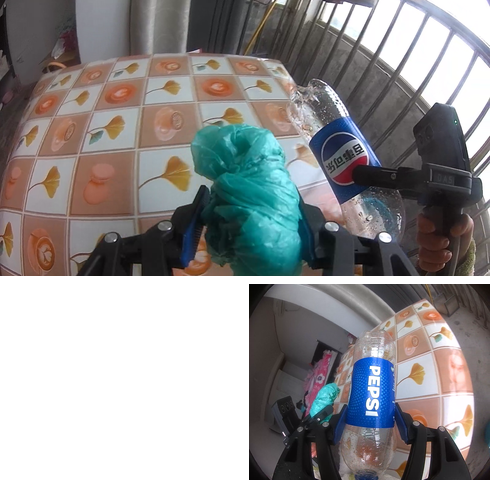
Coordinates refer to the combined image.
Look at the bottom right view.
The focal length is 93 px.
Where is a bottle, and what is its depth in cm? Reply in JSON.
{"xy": [372, 389], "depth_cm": 9.7}
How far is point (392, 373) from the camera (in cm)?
11.3
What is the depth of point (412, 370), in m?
0.191
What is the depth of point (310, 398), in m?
1.782
